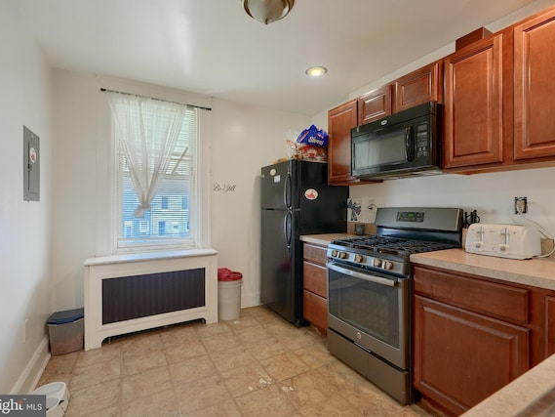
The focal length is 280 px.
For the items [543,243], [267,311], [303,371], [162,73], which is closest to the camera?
[543,243]

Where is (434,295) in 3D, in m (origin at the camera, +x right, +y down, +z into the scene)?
(0.91, 0.50, 1.56)

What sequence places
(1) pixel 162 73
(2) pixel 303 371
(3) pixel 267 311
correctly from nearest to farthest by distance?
(2) pixel 303 371
(1) pixel 162 73
(3) pixel 267 311

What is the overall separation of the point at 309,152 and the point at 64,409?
267 cm

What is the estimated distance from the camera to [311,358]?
223cm

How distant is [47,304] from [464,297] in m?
3.19

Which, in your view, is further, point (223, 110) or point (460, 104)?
point (223, 110)

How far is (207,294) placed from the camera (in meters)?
2.95

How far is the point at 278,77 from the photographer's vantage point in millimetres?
2731

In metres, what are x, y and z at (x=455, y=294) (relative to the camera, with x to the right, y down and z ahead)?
(0.96, 0.46, 1.45)

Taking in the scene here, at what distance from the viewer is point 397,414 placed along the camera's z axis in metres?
1.61

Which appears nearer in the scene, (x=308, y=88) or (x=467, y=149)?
(x=467, y=149)

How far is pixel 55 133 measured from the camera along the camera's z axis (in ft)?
8.81

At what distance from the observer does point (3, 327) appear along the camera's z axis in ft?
5.35

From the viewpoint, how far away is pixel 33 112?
6.95 feet

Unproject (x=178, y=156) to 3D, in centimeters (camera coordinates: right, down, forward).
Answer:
(-110, -58, 318)

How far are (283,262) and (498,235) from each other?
1.89m

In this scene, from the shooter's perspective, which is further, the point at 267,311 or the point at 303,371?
the point at 267,311

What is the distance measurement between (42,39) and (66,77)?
57cm

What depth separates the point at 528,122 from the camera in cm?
144

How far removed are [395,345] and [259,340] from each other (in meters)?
1.30

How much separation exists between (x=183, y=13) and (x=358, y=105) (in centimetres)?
154

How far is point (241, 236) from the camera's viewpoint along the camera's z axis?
346 centimetres
